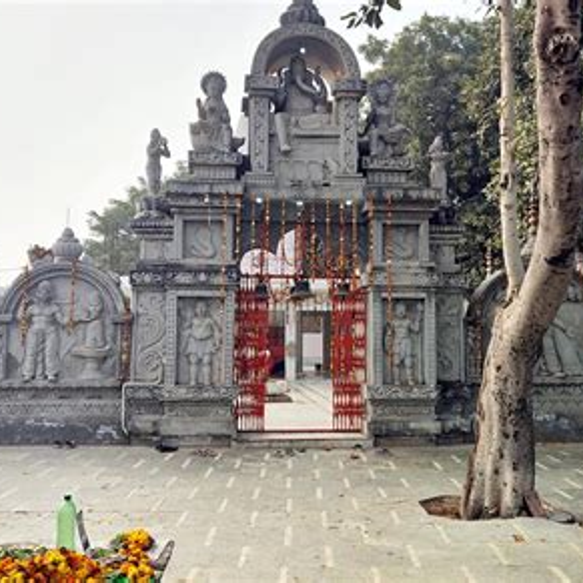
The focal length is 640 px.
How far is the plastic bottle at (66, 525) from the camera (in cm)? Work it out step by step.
Endpoints: (65, 494), (68, 549)
Actual size ≈ 29.7 cm
Size in pixels = √((68 - 65)² + (549 - 494)²) = 55 px
Depth = focal length · actual size / size in pixels = 640 · 29.7 / 55 = 345.6 cm
